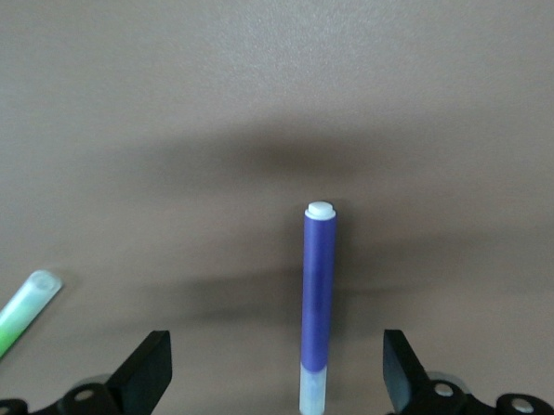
Tell me the gap between the fingertips and the green pen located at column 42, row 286. Give it in cm. Digits only.
13.6
